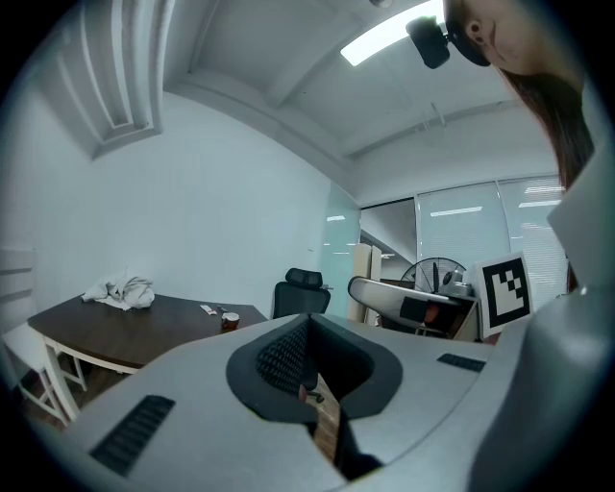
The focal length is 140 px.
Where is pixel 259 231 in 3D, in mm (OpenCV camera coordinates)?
(-475, -136, 1378)

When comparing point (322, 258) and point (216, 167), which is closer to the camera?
point (216, 167)

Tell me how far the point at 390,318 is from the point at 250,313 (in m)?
1.197

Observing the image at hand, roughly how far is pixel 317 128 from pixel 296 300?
2.791 m

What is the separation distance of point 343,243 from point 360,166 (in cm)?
185.4

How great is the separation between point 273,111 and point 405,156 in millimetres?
2306

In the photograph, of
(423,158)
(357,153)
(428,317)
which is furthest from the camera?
(357,153)

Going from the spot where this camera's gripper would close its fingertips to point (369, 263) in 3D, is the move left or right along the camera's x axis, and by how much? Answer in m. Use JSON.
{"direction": "right", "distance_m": 0.060}

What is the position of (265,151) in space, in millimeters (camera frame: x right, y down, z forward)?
(-483, -1058, 1440)

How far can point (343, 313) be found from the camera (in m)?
2.055

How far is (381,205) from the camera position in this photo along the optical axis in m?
2.371

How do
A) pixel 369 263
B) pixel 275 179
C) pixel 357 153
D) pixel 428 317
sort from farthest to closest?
pixel 357 153 → pixel 275 179 → pixel 369 263 → pixel 428 317

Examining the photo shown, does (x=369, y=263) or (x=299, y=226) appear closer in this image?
(x=369, y=263)

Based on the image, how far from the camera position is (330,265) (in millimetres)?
1928

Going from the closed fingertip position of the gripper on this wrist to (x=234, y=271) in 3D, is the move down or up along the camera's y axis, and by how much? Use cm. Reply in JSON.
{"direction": "down", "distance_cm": 18.3}

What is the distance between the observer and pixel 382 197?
2.320 m

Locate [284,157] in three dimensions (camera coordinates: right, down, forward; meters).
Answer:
(-0.287, -1.072, 1.602)

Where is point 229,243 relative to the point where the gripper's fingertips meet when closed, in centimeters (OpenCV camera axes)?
(-70.5, -6.6, 107.5)

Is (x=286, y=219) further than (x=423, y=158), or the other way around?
(x=423, y=158)

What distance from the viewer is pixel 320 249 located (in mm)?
1899

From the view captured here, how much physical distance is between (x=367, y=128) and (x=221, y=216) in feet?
9.336

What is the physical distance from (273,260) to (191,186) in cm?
102.1

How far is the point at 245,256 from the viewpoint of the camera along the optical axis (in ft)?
4.191

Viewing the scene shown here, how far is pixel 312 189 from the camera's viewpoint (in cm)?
187.1

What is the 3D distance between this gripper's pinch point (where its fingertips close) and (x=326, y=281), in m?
1.831

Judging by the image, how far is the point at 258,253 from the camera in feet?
4.448

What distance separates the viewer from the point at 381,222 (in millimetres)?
3580
